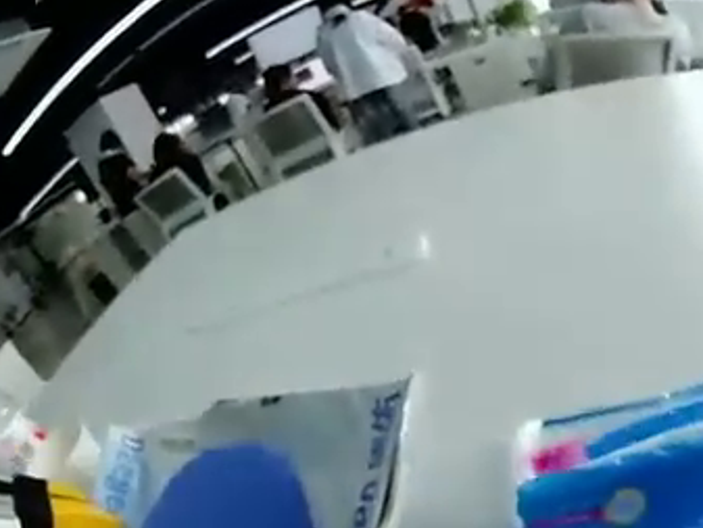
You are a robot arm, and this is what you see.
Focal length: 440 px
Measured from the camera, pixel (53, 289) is 14 feet away.
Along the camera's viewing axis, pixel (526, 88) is 9 feet out.
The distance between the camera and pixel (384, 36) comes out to 8 feet.
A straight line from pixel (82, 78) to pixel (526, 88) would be 16 feet long.
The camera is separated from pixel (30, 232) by 14 feet.
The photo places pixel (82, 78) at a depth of 14 feet.
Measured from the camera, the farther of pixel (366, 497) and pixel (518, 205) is pixel (518, 205).
